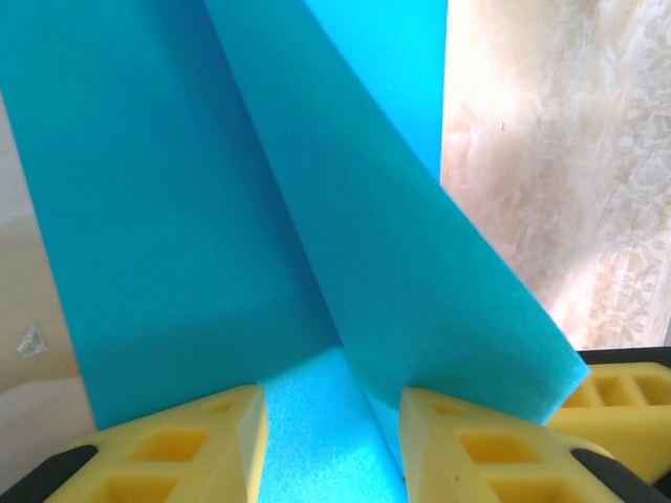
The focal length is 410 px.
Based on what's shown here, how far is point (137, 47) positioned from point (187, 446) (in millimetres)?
66

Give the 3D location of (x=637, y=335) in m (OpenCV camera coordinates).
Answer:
(0.278, 0.073, 0.367)

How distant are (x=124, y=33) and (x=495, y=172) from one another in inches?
4.64

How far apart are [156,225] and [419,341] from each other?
0.054 meters

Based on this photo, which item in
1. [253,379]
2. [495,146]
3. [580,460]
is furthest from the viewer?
[495,146]

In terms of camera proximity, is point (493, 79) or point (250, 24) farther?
point (493, 79)

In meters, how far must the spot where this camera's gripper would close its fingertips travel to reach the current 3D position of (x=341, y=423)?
0.023

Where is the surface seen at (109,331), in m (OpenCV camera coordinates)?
(-0.037, 0.013, 0.069)

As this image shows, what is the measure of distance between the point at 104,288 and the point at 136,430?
2.5 centimetres

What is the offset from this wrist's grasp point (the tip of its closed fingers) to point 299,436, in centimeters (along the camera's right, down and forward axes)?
(-0.8, 1.1, 0.9)

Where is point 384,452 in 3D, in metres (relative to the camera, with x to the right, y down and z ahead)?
(0.018, 0.062, 0.130)

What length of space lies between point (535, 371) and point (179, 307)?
0.218 ft

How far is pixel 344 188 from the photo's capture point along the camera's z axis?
0.074 m

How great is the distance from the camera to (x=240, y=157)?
0.253ft

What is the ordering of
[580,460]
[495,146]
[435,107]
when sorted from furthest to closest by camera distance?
[495,146] > [435,107] > [580,460]

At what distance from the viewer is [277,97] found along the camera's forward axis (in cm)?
7.2

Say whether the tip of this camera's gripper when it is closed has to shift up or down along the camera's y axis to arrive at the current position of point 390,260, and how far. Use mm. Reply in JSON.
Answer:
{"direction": "up", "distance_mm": 33}

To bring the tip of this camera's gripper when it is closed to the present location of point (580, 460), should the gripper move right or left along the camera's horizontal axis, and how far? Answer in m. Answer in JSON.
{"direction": "right", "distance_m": 0.037}

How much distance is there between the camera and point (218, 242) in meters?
0.078

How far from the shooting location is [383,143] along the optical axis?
69mm

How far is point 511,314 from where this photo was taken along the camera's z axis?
0.236 ft

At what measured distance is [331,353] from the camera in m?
0.104

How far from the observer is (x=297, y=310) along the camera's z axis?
0.307 ft

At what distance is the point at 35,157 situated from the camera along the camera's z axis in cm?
5.7

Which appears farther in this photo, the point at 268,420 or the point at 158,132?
the point at 268,420

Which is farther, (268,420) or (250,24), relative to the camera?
(268,420)
